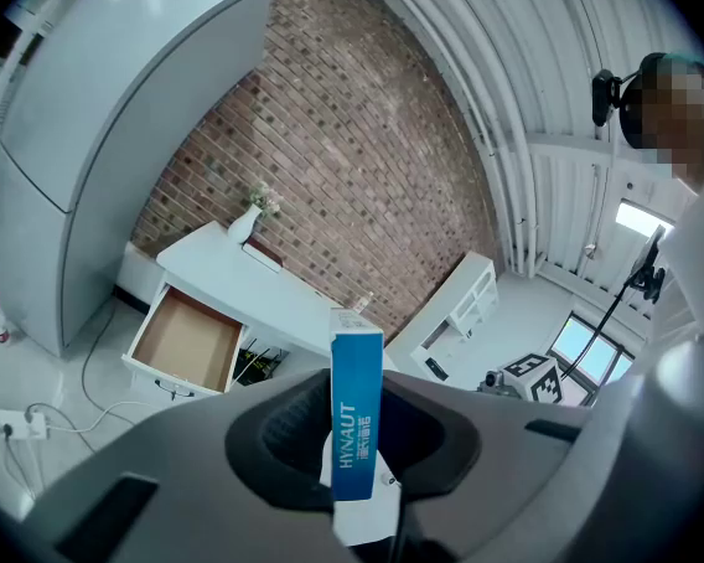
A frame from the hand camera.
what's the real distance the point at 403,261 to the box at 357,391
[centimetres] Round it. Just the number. 161
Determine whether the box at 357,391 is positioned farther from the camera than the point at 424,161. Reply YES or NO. NO
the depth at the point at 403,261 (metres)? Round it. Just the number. 1.61
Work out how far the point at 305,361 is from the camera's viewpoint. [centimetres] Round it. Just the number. 118
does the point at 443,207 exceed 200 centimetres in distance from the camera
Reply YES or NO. NO
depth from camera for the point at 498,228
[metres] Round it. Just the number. 2.10
